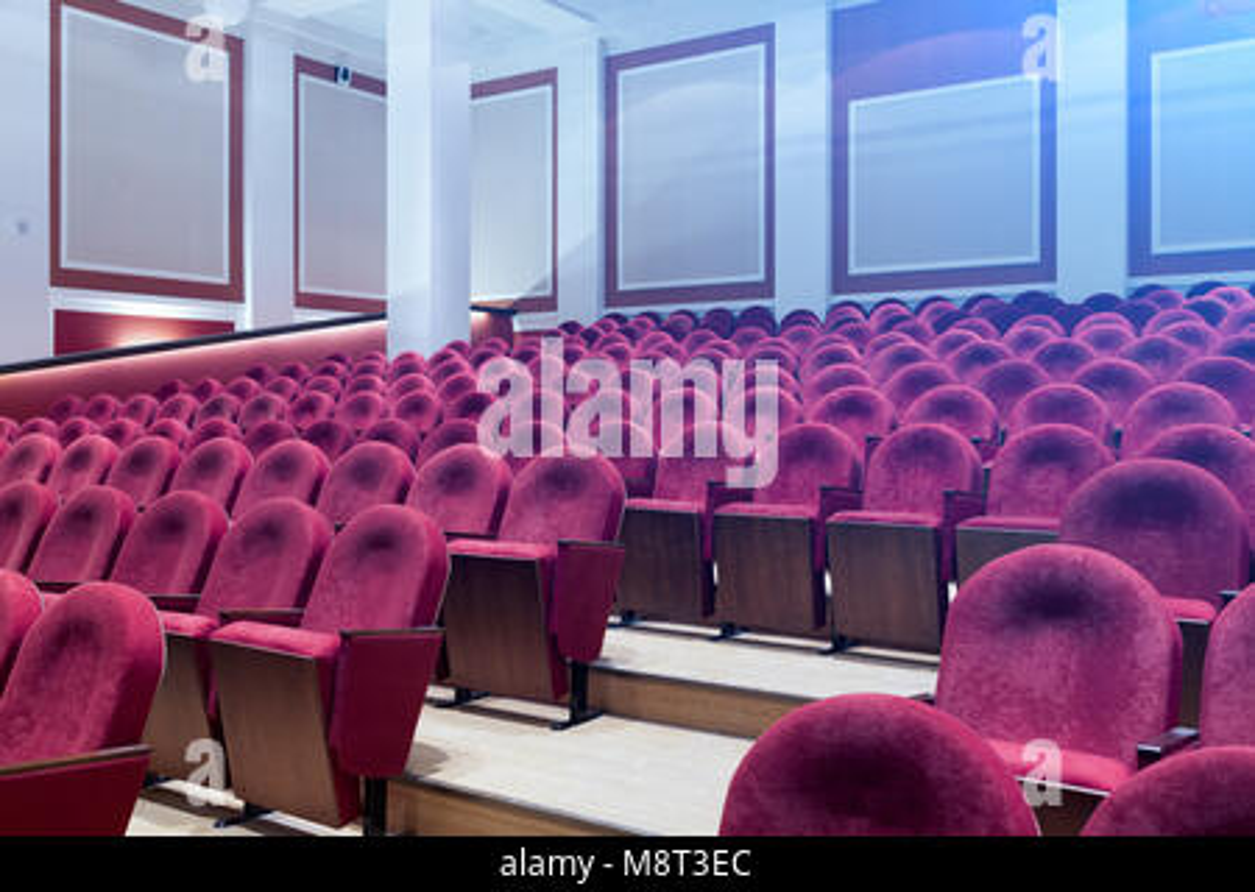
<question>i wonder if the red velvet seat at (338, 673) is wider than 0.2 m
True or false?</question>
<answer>True.</answer>
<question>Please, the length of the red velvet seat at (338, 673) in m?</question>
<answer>0.83</answer>
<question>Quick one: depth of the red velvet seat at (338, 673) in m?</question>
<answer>4.31</answer>
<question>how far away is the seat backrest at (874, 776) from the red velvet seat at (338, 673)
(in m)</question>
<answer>1.76</answer>
